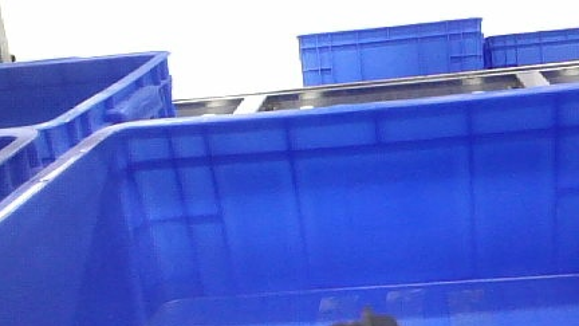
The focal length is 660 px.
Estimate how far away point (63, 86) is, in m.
0.848
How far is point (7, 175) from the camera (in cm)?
47.1
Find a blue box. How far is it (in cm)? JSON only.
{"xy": [66, 97], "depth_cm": 85.3}
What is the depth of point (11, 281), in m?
0.367
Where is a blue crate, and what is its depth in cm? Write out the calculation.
Position in the image: (448, 46)
Edge pixels: (302, 61), (482, 43)
Apparent size = √((482 - 302)² + (61 - 43)²) = 181 px
Physical size ≈ 42.0 cm
Distance from the camera = focal length × physical size / apparent size = 660 × 42.0 / 181 = 153.1 cm
